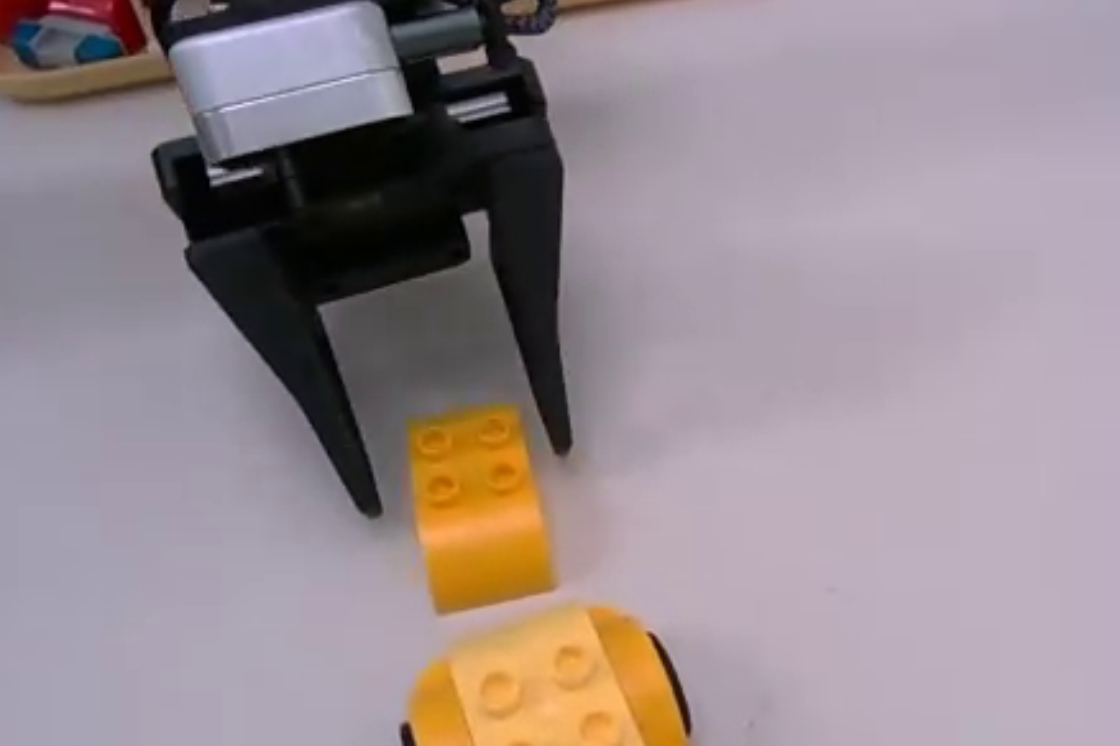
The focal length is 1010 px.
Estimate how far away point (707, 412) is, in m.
0.307
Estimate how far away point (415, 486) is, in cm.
26.0
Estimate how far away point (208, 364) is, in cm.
31.7
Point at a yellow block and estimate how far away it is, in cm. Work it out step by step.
Pixel: (482, 532)
Edges: (457, 415), (496, 602)
Size in the image = sqrt((496 - 457)^2 + (602 - 415)^2) = 191 px
Actual size ≈ 5.2 cm
Distance = focal length * actual size / size in the image = 1010 * 5.2 / 191 = 27.5 cm
